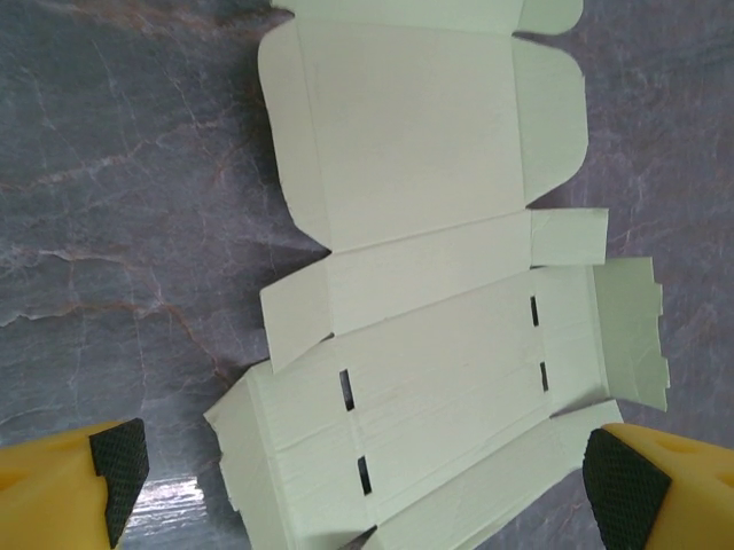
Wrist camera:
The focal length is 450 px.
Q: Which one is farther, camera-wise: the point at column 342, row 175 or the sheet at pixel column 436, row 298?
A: the sheet at pixel column 436, row 298
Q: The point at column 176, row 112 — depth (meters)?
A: 0.166 m
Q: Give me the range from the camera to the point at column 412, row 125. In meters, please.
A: 0.226 m
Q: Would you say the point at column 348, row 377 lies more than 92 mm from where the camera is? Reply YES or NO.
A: YES
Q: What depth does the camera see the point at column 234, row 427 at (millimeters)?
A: 191 mm
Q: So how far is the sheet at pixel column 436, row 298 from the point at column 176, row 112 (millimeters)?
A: 155 mm
